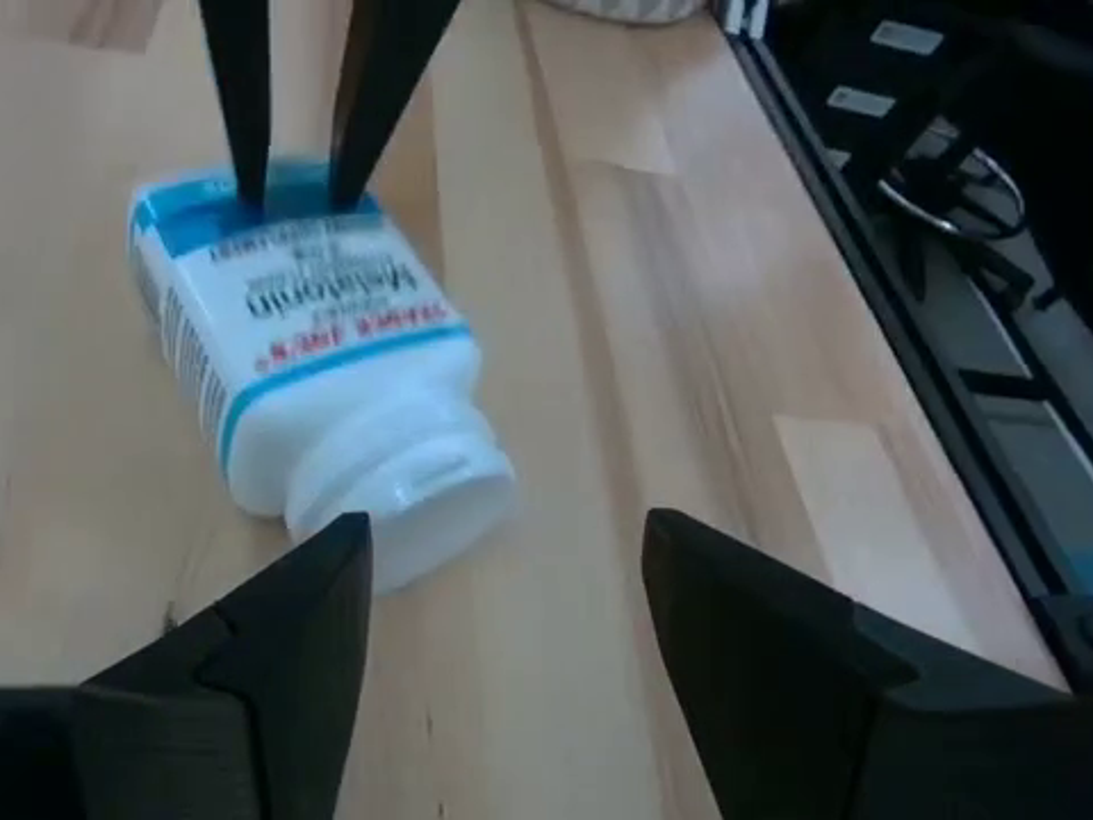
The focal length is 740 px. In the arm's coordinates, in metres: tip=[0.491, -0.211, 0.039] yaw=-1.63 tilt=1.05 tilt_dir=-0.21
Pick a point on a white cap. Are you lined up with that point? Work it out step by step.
White cap: pixel (411, 465)
Where the gripper would land if it went straight down: (441, 645)
Offset right in the image ≈ -0.015 m
Offset up in the image ≈ 0.014 m
Image right, in the arm's axes = (cos(yaw), sin(yaw)) = (cos(-1.63), sin(-1.63)) = (-0.059, -0.998)
Image up, in the arm's axes = (-sin(yaw), cos(yaw)) = (0.998, -0.059)
Move = offset right × image right + offset up × image up = -0.015 × (-0.059, -0.998) + 0.014 × (0.998, -0.059) = (0.015, 0.014) m
Goal = tip + move = (0.491, -0.211) + (0.015, 0.014) = (0.506, -0.197) m
Distance to move = √(0.015² + 0.014²) = 0.021 m
Lined up (within 0.02 m)? 0.021 ≥ 0.02, so no
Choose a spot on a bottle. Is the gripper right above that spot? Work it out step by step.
Bottle: pixel (319, 345)
Where the gripper would land if it went straight down: (441, 645)
Offset right in the image ≈ -0.031 m
Offset up in the image ≈ 0.033 m
Image right, in the arm's axes = (cos(yaw), sin(yaw)) = (cos(-1.63), sin(-1.63)) = (-0.059, -0.998)
Image up, in the arm's axes = (-sin(yaw), cos(yaw)) = (0.998, -0.059)
Move = offset right × image right + offset up × image up = -0.031 × (-0.059, -0.998) + 0.033 × (0.998, -0.059) = (0.035, 0.029) m
Goal = tip + move = (0.491, -0.211) + (0.035, 0.029) = (0.526, -0.182) m
Distance to move = √(0.035² + 0.029²) = 0.045 m
Lined up (within 0.02 m)? 0.045 ≥ 0.02, so no
